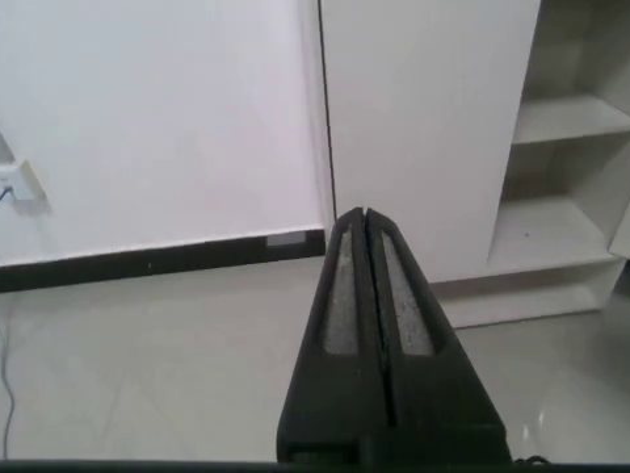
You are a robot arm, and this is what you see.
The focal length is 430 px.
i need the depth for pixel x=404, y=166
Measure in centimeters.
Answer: 63.5 cm.
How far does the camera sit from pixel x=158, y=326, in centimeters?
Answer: 93.1 cm.
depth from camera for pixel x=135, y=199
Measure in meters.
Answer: 0.948 m.
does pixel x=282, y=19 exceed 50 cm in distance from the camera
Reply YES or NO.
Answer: YES.
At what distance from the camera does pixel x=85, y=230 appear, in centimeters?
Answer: 98.0 cm.
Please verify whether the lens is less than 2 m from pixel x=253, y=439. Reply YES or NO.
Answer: YES.
